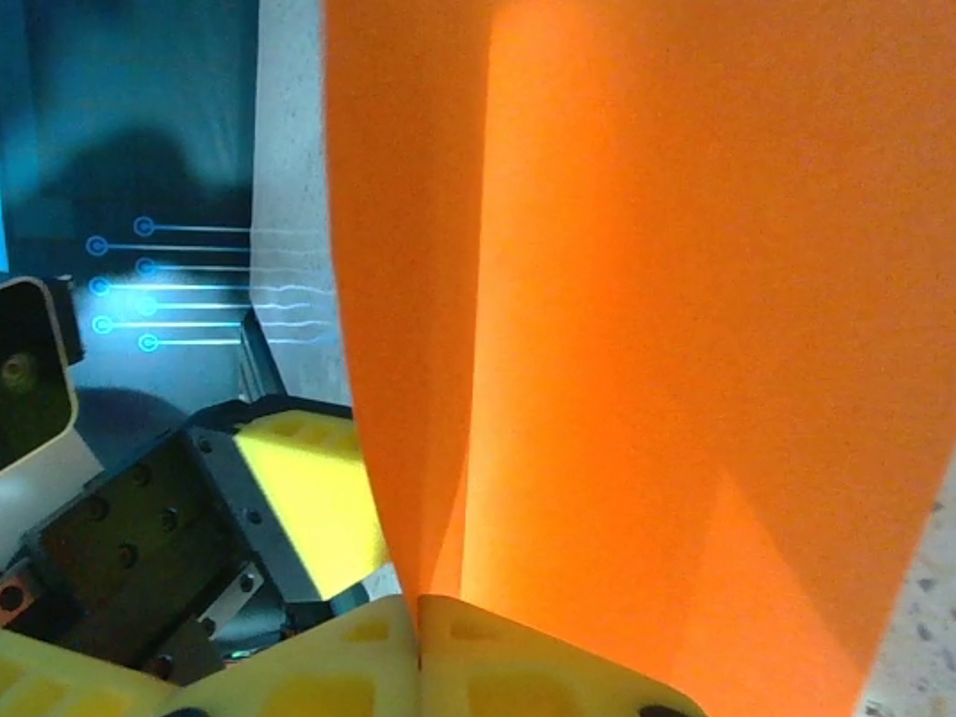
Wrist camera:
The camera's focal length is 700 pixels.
How much more forward travel do the fingers need to be level with the orange sheet at (700, 248) (m)? Tell me briefly.
0.037 metres along the approach axis.

Please check if the fingers are aligned to the orange sheet at (700, 248) within 0.032 metres.
nope

